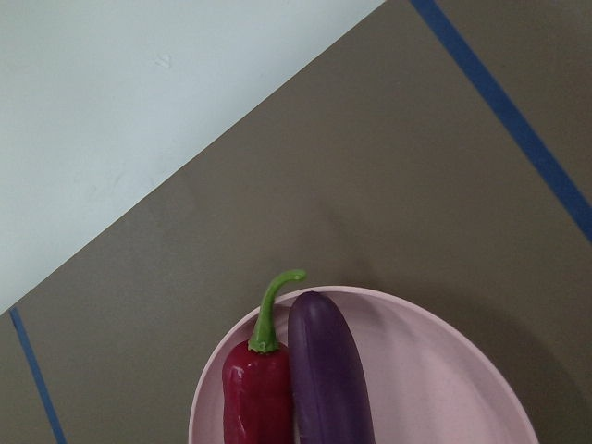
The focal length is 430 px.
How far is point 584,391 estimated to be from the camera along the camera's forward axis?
217 millimetres

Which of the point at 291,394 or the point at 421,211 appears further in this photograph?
the point at 421,211

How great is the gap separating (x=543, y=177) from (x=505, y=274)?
0.06 metres

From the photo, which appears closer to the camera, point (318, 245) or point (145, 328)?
point (318, 245)

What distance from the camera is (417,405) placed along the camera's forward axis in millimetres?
245

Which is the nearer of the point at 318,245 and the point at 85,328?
the point at 318,245

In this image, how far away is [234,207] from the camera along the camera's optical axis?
29.9 centimetres

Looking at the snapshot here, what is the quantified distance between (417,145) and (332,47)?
3.37 inches

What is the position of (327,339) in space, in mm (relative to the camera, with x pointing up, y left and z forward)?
(-58, -16, 215)

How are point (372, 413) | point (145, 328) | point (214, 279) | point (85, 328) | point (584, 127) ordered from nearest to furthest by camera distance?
1. point (584, 127)
2. point (372, 413)
3. point (214, 279)
4. point (145, 328)
5. point (85, 328)

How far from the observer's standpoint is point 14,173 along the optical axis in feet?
1.42

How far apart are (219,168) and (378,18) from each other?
0.468ft

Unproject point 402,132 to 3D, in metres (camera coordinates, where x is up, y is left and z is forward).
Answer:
(0.055, -0.064, 0.257)

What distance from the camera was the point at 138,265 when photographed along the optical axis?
0.33m

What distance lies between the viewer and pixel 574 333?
219 millimetres

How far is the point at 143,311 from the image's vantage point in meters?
0.33

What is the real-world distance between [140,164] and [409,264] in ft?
0.90

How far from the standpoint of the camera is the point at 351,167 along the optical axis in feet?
0.88

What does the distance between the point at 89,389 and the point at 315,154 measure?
0.853 ft

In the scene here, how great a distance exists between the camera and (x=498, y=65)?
23.8 cm

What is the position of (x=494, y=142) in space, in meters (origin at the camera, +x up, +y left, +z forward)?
(0.045, -0.110, 0.238)

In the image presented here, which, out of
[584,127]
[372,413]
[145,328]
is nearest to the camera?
[584,127]

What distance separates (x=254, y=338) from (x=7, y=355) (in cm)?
27.6
